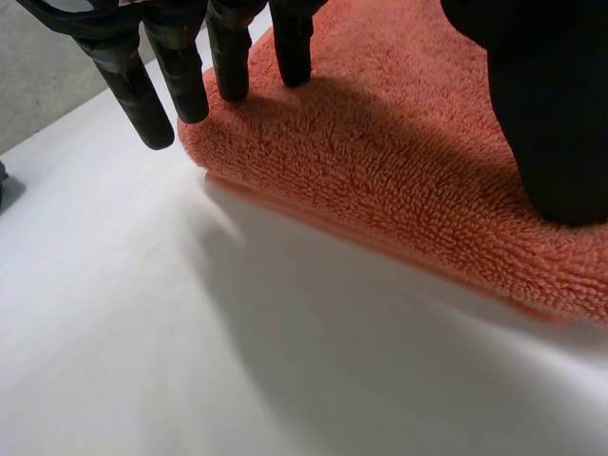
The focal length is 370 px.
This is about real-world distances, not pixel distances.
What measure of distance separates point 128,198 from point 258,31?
0.293 meters

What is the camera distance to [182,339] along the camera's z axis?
18.5cm

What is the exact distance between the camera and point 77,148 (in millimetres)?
405

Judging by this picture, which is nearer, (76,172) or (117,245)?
(117,245)

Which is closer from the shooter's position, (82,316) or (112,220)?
(82,316)

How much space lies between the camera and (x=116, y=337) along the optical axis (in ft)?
0.628

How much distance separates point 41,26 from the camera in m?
0.531

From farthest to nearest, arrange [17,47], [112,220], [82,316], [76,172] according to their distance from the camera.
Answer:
[17,47] > [76,172] > [112,220] > [82,316]

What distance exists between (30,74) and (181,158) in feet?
1.452

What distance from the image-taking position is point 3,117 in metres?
0.552

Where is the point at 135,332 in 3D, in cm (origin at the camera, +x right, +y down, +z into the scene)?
(-8.7, 5.2, 19.1)

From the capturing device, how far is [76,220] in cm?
27.6

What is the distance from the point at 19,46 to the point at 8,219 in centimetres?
35.1

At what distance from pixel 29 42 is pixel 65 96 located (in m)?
0.079

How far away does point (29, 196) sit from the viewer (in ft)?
1.159

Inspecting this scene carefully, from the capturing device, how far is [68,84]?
57.5 centimetres

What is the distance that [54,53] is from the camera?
0.551 metres

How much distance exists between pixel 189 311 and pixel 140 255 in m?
0.059

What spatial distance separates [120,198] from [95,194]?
0.114 ft

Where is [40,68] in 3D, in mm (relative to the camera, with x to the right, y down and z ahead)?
(-393, -242, 550)

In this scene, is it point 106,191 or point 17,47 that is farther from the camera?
point 17,47

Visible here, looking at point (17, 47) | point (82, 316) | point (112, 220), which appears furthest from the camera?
point (17, 47)

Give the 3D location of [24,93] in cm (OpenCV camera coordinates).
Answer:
(-41.9, -20.6, 55.2)
